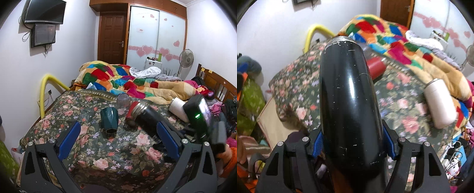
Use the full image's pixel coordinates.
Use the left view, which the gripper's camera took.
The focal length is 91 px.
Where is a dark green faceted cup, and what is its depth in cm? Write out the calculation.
Pixel: (110, 121)
Endpoints: (109, 106), (109, 134)
Apparent size = 134 - 106 = 28 px
Actual size ≈ 10.4 cm
Depth = focal length · actual size / apparent size = 91 · 10.4 / 28 = 33.8 cm
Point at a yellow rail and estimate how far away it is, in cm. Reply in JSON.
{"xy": [42, 94], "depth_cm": 87.0}
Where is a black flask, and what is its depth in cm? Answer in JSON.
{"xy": [147, 117], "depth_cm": 20.2}
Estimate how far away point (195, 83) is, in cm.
110.4
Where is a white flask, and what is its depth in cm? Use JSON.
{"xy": [177, 108], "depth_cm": 37.8}
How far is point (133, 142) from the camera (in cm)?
29.9
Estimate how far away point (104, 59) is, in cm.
279.0
